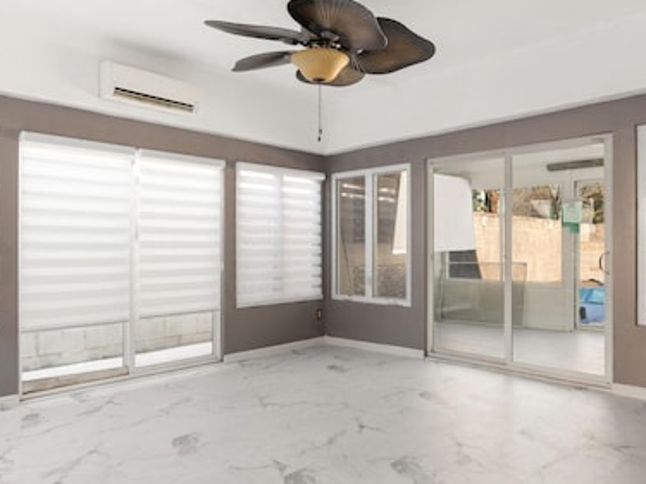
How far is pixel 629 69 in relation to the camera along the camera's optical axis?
4042 millimetres

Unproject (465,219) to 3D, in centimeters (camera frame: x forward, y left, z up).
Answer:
(593, -169, 27)

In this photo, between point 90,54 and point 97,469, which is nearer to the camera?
point 97,469

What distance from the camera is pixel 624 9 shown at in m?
3.86

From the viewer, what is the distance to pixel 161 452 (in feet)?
10.8

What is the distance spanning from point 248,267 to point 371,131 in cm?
218

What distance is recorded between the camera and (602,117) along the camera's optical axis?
4415mm

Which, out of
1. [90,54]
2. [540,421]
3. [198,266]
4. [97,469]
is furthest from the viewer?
[198,266]

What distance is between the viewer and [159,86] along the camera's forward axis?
15.9 feet

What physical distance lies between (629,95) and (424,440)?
3.31m

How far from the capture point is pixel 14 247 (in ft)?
14.2

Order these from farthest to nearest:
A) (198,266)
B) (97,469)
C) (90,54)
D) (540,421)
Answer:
(198,266), (90,54), (540,421), (97,469)

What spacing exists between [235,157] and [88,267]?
198 centimetres

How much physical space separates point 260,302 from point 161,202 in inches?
65.5

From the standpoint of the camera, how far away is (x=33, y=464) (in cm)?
314

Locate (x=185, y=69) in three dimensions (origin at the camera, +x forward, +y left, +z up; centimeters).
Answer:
(521, 139, 175)

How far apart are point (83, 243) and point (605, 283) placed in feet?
15.4

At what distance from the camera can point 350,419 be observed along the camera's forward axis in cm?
380

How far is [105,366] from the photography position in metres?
5.51

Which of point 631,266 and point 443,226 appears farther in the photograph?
point 443,226

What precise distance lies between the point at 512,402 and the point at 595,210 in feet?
6.99

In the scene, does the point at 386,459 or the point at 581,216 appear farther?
the point at 581,216

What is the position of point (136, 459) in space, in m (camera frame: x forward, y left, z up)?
(3.19, 1.13, -1.32)
